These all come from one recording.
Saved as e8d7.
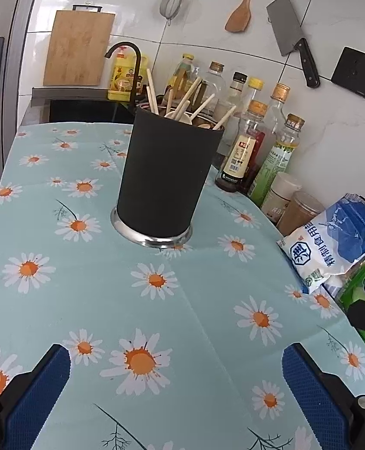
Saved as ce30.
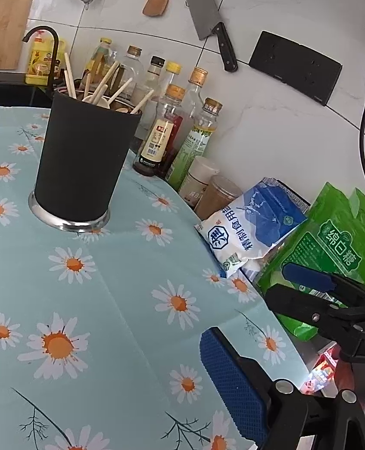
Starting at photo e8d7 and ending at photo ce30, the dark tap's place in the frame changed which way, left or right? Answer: left
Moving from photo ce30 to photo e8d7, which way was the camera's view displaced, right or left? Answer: left
